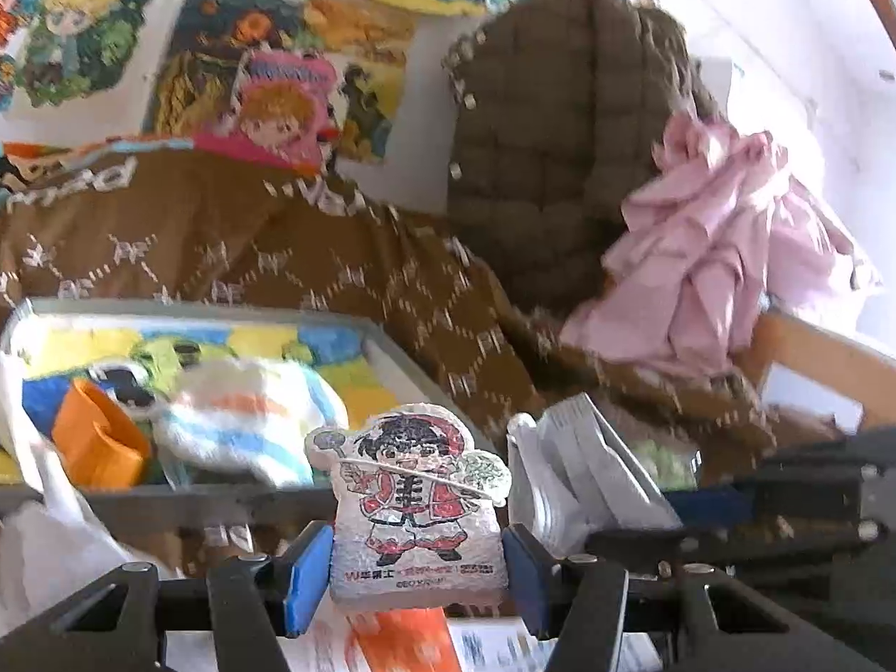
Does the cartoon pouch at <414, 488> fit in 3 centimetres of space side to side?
No

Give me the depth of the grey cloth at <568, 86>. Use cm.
74.8 centimetres

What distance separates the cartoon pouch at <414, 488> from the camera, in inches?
6.8 inches

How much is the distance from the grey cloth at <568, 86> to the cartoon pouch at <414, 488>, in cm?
84.4 centimetres

